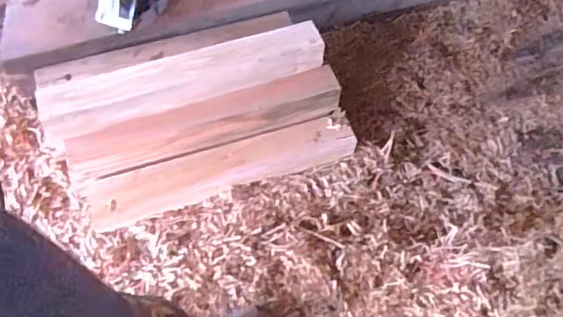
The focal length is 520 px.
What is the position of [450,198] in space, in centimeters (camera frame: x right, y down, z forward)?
(49.6, 11.7, 151.8)

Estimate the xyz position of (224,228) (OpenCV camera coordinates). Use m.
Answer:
(-0.156, 0.193, 1.433)

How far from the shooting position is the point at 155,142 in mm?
1403

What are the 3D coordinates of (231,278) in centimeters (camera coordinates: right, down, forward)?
(-13.2, 31.5, 137.8)

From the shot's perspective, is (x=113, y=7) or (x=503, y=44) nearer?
(x=113, y=7)

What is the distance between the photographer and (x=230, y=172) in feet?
4.758

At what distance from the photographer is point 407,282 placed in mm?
1310

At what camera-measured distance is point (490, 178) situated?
1.569m

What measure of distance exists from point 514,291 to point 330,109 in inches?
26.99

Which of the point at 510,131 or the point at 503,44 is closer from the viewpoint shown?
the point at 510,131

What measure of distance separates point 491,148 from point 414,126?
9.73 inches

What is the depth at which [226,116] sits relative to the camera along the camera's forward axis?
4.586 ft

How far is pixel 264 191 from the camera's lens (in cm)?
149.5

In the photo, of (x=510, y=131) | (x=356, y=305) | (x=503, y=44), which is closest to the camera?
(x=356, y=305)

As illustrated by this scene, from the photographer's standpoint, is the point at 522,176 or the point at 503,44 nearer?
the point at 522,176

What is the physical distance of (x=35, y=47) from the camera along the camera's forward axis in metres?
1.475

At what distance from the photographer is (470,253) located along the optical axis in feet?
4.205

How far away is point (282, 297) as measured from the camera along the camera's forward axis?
1.359 m

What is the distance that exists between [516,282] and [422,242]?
28.3 centimetres

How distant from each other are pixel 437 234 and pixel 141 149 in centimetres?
84.5

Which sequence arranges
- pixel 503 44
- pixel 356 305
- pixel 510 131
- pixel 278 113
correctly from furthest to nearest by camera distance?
pixel 503 44, pixel 510 131, pixel 278 113, pixel 356 305

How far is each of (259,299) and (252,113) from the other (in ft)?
1.611

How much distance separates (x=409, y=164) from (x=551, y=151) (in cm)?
48.0
